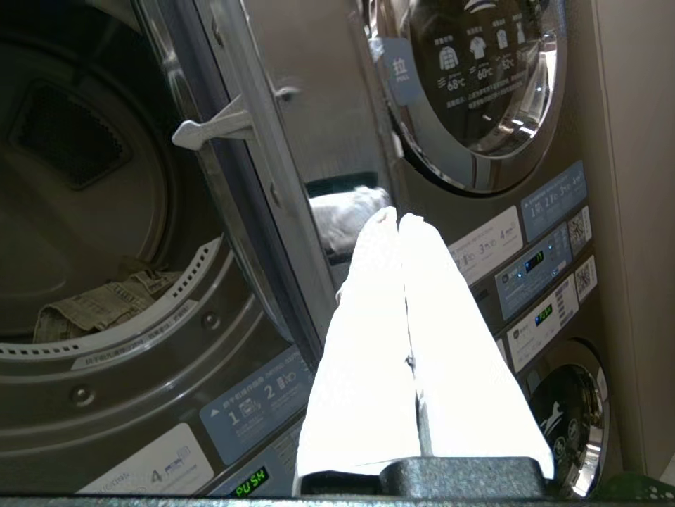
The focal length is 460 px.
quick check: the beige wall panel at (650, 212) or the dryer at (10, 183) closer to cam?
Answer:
The dryer
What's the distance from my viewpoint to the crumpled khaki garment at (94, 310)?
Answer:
Approximately 546 millimetres
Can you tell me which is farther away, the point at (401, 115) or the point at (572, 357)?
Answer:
The point at (572, 357)
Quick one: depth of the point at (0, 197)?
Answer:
Approximately 492 millimetres
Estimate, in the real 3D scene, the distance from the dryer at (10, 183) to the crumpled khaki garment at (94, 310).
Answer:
Approximately 161 millimetres
